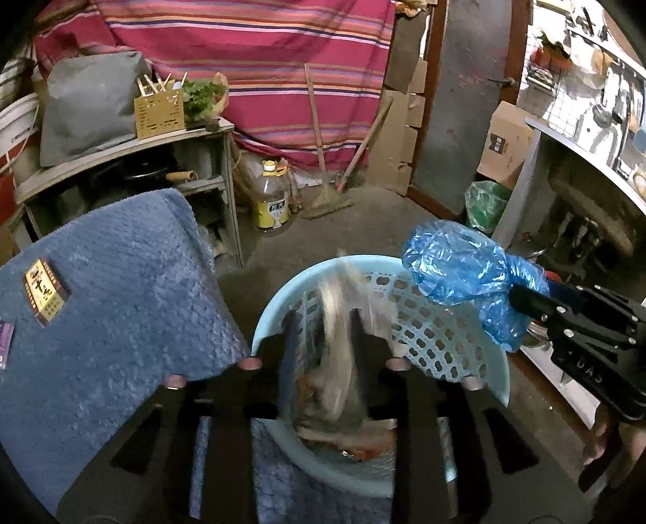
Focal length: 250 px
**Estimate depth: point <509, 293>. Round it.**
Approx. 14 cm.

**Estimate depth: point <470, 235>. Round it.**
Approx. 16 cm.

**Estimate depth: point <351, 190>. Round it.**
Approx. 156 cm.

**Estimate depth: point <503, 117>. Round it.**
Approx. 83 cm.

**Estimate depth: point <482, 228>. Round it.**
Approx. 83 cm.

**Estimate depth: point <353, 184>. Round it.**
Approx. 158 cm.

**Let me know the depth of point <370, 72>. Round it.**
Approx. 112 cm.

